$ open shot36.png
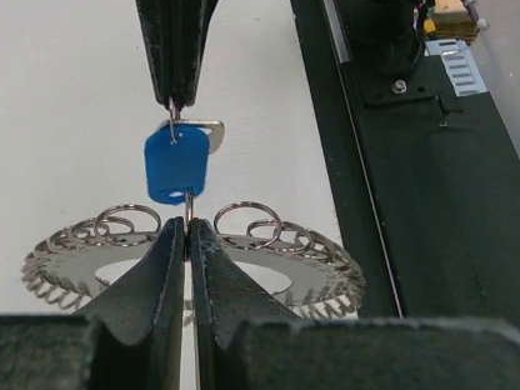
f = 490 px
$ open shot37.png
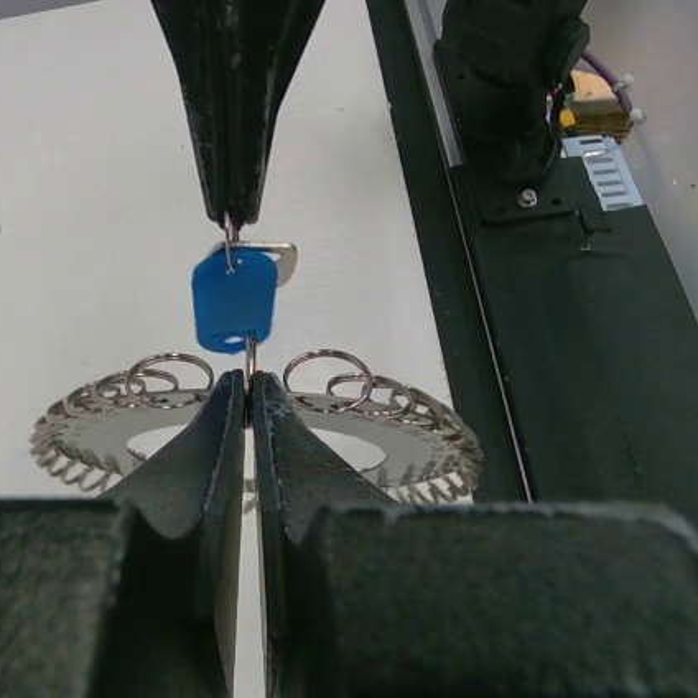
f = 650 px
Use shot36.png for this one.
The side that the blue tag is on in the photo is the left.
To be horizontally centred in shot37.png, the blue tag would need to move right.
